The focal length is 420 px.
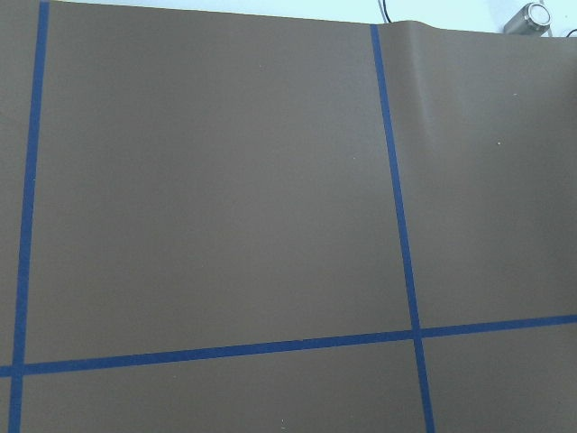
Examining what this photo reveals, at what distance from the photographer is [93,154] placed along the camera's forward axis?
0.445 meters

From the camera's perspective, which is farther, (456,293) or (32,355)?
(456,293)

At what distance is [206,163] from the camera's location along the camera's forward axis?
467 mm

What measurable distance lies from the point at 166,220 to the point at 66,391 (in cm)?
18.6

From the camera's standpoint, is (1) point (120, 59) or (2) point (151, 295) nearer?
(2) point (151, 295)

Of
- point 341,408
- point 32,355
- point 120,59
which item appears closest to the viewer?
point 32,355

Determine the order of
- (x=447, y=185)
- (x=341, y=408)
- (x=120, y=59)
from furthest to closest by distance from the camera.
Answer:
(x=447, y=185), (x=120, y=59), (x=341, y=408)

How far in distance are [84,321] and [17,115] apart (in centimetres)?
22.8

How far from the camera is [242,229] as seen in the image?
0.458 metres

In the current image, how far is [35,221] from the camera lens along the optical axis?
1.374ft

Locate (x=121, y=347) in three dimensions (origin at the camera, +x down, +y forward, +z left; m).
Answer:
(0.126, 0.408, 0.163)

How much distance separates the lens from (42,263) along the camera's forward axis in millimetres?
411

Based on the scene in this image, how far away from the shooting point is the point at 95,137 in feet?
1.476

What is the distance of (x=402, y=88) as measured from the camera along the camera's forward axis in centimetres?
54.0

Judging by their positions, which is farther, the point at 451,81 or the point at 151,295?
the point at 451,81

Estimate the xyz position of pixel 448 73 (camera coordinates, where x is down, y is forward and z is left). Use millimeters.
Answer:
(-194, 561, -215)

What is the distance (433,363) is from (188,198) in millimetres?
324

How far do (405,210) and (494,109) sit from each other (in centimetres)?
20.3

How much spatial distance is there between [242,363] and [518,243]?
1.202 ft

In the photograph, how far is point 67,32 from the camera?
1.544 ft

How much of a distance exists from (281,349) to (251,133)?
244 millimetres

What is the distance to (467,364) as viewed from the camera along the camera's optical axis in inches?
18.56

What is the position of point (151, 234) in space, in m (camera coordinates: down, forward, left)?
(0.017, 0.438, 0.144)
